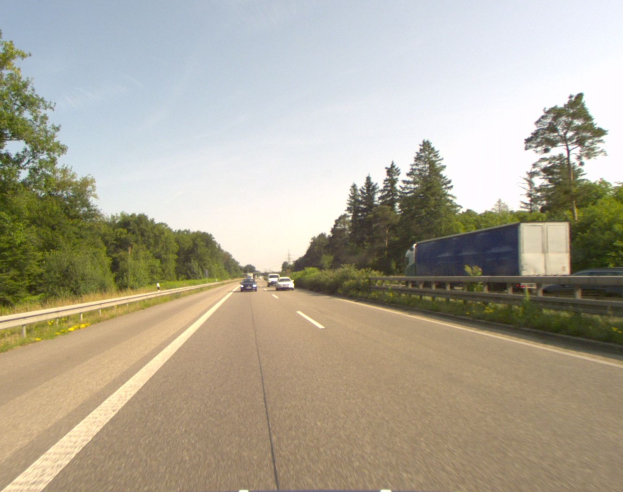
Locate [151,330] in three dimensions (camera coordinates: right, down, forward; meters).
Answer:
(-5.35, 2.77, 12.97)

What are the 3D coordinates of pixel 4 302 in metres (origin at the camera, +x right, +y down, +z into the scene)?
(-20.48, 3.67, 24.72)

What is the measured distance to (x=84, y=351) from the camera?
9145 millimetres

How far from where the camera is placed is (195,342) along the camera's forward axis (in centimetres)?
1048

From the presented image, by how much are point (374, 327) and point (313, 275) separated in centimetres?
3077

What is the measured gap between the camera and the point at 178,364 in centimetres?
778

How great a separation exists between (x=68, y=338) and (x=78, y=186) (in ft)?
160

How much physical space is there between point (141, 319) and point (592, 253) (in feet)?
68.7

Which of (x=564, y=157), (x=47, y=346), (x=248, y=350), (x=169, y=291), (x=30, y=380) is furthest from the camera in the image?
(x=564, y=157)

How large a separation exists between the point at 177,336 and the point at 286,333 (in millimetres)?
3157

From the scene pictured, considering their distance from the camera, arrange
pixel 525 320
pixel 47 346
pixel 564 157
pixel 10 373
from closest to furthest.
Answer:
pixel 10 373
pixel 47 346
pixel 525 320
pixel 564 157

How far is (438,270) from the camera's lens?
109 ft

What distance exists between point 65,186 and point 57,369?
53.1 m

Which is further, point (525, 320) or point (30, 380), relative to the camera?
point (525, 320)

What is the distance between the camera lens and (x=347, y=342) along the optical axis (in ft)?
33.9

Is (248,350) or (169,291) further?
(169,291)

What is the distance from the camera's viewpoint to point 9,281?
2357 cm

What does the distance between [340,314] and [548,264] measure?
36.1ft

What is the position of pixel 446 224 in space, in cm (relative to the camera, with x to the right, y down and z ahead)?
(2307, -349, 8129)

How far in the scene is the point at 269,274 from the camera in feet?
217

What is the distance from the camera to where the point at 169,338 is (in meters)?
11.4

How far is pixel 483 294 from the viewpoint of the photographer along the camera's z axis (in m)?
15.3
